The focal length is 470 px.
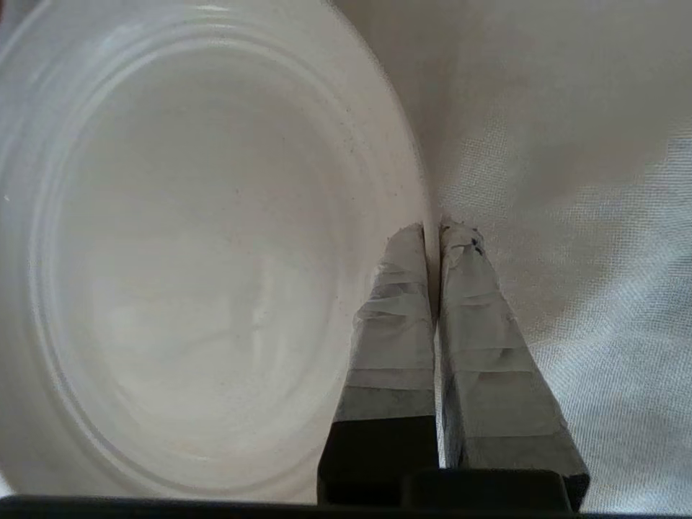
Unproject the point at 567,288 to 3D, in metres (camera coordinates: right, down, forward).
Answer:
(0.065, 0.009, 0.130)

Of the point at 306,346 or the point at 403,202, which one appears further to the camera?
the point at 306,346

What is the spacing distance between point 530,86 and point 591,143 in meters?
0.026

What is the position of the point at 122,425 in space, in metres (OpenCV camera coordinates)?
(-0.090, 0.067, 0.197)

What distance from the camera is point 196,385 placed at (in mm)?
188

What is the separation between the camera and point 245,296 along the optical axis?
178 millimetres

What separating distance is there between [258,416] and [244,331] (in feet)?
0.105

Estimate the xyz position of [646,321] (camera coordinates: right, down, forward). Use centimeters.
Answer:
(8.5, 1.7, 12.2)

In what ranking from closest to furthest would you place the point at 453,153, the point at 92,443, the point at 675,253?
the point at 675,253 < the point at 453,153 < the point at 92,443

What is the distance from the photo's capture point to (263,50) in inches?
6.34

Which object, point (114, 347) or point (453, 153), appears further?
point (114, 347)

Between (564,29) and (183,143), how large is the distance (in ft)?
0.454

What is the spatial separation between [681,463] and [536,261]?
0.070m

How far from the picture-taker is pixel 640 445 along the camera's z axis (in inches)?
4.97

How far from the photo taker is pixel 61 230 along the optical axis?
0.676ft

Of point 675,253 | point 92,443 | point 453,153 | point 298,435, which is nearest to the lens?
point 675,253

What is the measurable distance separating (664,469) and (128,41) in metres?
0.230

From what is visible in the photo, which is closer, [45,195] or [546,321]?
[546,321]

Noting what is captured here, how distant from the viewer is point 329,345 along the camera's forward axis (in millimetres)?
162

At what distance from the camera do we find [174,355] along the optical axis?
0.191 m

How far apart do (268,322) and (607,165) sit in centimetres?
12.4

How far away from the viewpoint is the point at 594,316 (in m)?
0.128

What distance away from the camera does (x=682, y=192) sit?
0.382 ft
